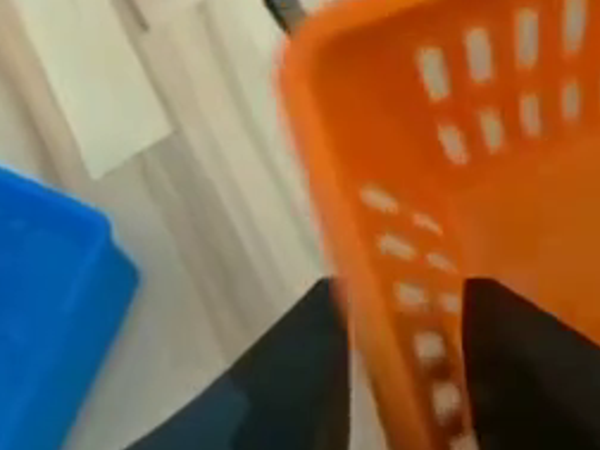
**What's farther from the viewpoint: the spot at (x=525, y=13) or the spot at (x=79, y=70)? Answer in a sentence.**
Comparing how far the spot at (x=525, y=13) and the spot at (x=79, y=70) are from the camera, the farther is the spot at (x=79, y=70).

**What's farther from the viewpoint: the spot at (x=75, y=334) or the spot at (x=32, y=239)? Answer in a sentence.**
Comparing how far the spot at (x=75, y=334) and the spot at (x=32, y=239) are from the camera, the farther is the spot at (x=32, y=239).

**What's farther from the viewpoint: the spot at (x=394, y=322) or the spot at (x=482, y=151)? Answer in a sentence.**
Comparing how far the spot at (x=394, y=322) and the spot at (x=482, y=151) are from the camera, the farther is the spot at (x=482, y=151).

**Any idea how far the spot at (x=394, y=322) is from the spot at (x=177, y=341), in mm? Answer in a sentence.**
In the real scene, the spot at (x=394, y=322) and the spot at (x=177, y=341) are separated by 234 mm, point to point.

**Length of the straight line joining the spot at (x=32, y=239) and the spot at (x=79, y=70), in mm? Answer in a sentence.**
The actual distance between the spot at (x=32, y=239) and the spot at (x=79, y=70) is close to 80 mm.

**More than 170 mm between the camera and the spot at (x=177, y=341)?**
yes

